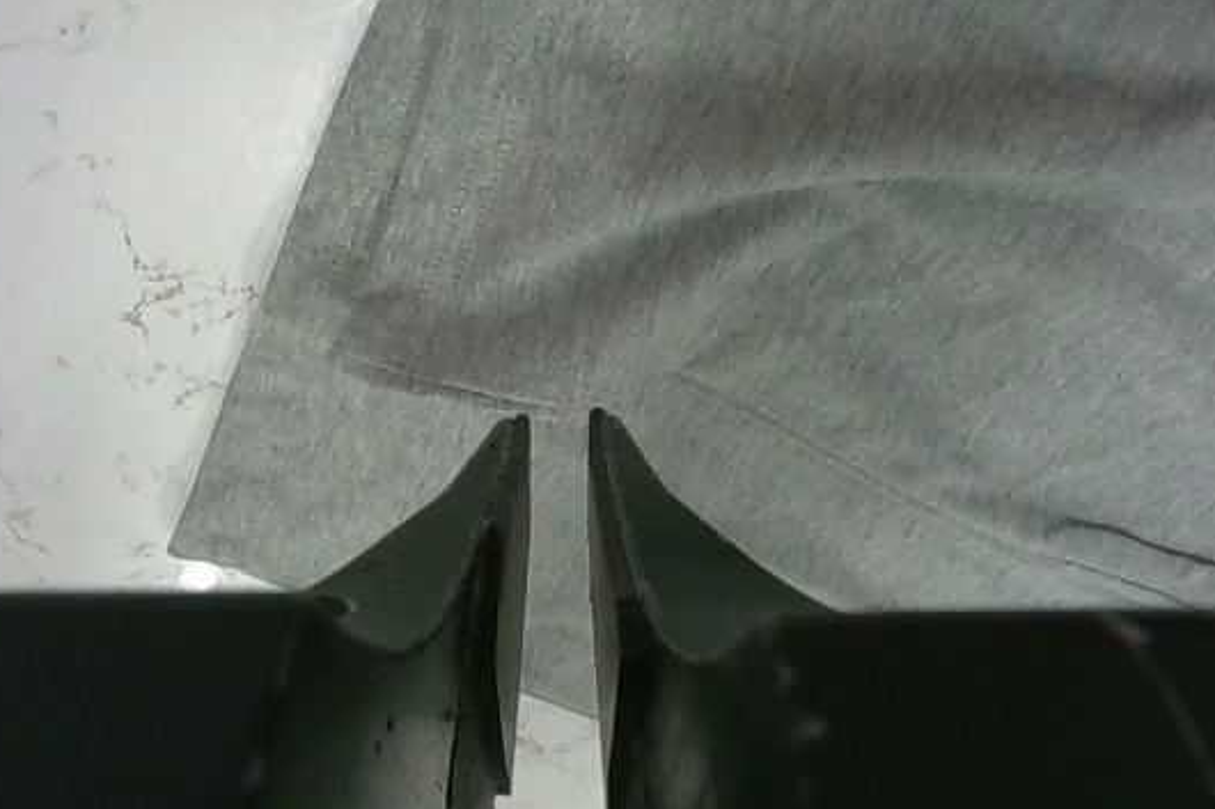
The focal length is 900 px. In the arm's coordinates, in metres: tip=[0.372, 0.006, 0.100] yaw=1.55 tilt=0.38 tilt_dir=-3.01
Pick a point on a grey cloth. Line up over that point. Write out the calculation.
Grey cloth: pixel (773, 124)
Where the gripper would land: (581, 225)
Error right in the picture ~ 0.045 m
Error up in the picture ~ 0.027 m
Picture right, in the arm's axes = (cos(yaw), sin(yaw)) = (cos(1.55), sin(1.55)) = (0.021, 1.000)
Picture up, in the arm's axes = (-sin(yaw), cos(yaw)) = (-1.000, 0.021)
Move = error right * picture right + error up * picture up = 0.045 * (0.021, 1.000) + 0.027 * (-1.000, 0.021) = (-0.026, 0.046) m
Target = tip + move = (0.372, 0.006) + (-0.026, 0.046) = (0.346, 0.052) m
Distance to move = sqrt((-0.026)**2 + 0.046**2) = 0.053 m
Lined up before the move (within 0.02 m)? 0.053 >= 0.02, so no
